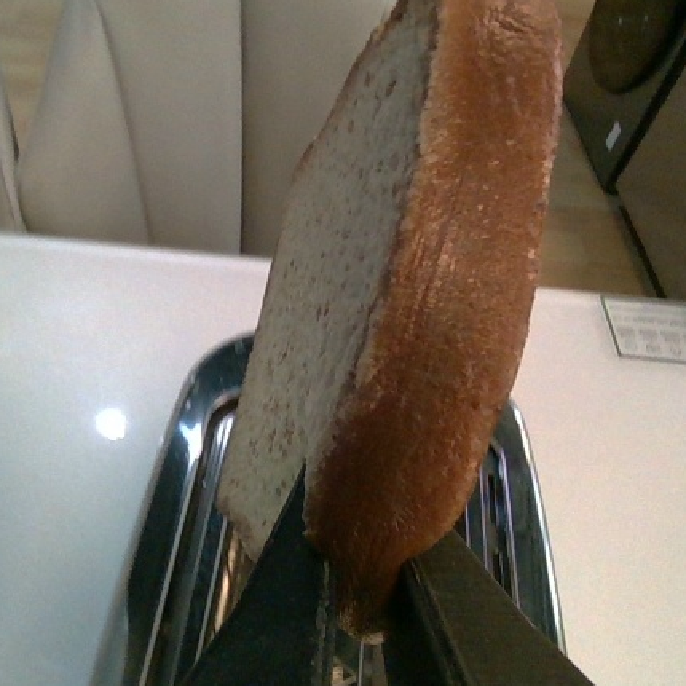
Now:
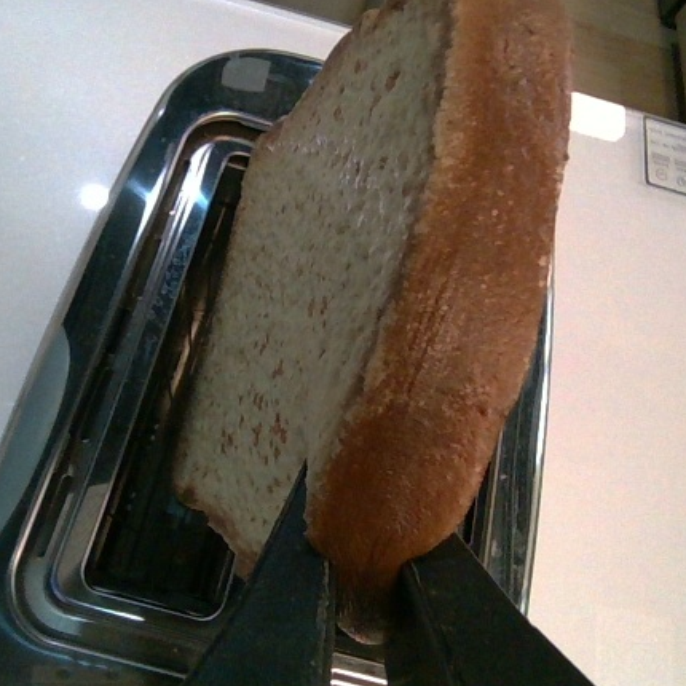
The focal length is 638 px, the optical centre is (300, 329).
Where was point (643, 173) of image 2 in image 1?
[614, 346]
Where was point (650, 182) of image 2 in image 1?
[622, 354]
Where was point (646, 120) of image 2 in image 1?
[604, 299]
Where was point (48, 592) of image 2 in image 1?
out of view
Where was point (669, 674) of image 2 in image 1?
out of view
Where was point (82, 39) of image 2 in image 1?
[104, 315]
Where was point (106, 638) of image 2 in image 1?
out of view
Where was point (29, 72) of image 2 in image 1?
[61, 351]
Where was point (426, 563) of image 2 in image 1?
on the gripper
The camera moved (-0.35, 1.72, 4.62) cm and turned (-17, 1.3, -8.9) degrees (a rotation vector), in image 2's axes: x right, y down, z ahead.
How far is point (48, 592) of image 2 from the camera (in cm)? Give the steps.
Same point in image 1: out of view, so can't triangulate
Depth ≈ 15.8 cm
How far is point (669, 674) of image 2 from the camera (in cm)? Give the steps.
Same point in image 1: out of view, so can't triangulate
Depth ≈ 37.0 cm
